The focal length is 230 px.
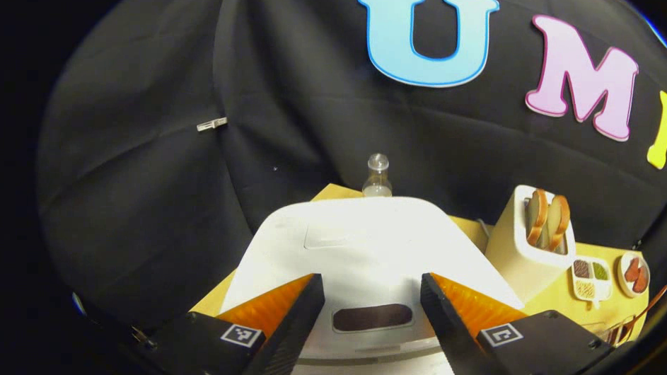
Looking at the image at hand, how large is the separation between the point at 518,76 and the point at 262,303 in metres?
0.58

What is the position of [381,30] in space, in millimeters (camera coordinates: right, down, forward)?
(93, -414, 396)

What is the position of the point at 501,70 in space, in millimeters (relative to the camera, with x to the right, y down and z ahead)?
(340, -284, 316)

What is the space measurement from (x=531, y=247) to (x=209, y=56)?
96.9 cm

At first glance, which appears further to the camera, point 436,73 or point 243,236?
point 243,236

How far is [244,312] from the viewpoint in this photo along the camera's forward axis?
0.10 metres

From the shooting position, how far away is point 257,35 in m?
0.52

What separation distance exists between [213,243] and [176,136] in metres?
0.47

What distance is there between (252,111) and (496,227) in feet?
2.52

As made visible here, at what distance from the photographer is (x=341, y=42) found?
455 mm

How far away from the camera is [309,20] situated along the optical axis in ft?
1.46

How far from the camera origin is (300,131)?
644mm

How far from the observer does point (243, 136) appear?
2.343ft

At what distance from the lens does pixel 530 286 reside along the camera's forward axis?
219 millimetres

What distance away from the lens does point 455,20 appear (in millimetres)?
303

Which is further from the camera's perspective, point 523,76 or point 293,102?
point 293,102

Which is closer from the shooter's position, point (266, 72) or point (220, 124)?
point (266, 72)
